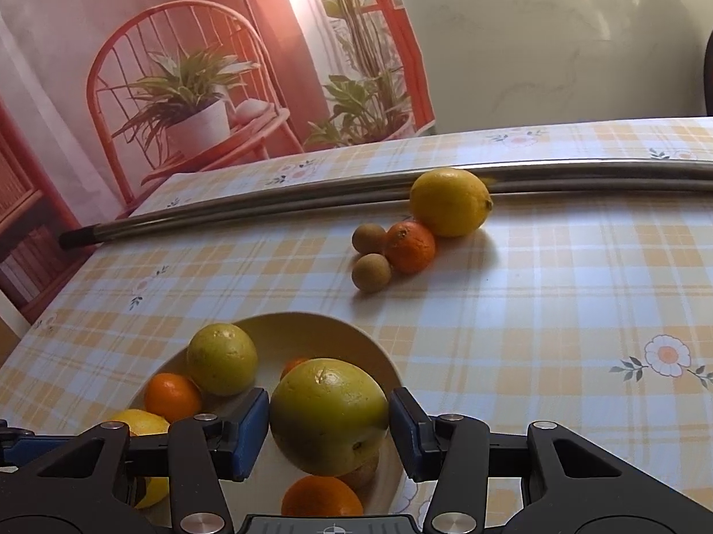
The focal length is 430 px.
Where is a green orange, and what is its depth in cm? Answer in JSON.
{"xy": [329, 416], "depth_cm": 13.0}
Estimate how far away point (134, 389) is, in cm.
32.3
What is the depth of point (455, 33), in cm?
112.8
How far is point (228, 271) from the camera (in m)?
0.40
